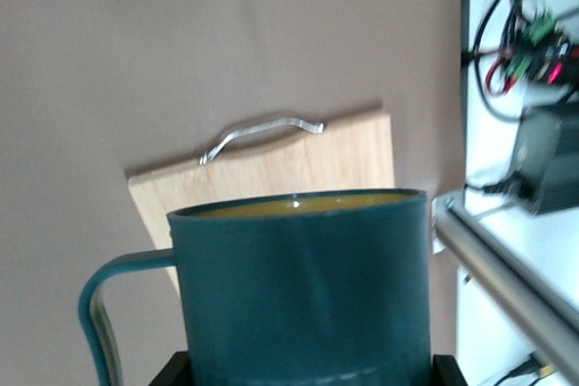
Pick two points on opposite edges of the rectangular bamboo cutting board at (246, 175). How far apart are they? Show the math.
Actual span ~ 23.7 cm
Edge pixels: (136, 205), (391, 137)
Span in pixels = sqrt((391 - 136)**2 + (205 - 137)**2) = 264 px
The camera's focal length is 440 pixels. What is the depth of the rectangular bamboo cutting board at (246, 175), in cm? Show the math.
Distance = focal length * actual span / span in pixels = 440 * 23.7 / 264 = 39.5 cm
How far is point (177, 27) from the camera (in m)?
0.33
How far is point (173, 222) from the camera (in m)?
0.12
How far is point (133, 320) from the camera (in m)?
0.45
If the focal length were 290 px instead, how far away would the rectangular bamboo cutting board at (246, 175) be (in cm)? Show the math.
Distance = focal length * actual span / span in pixels = 290 * 23.7 / 264 = 26.0 cm
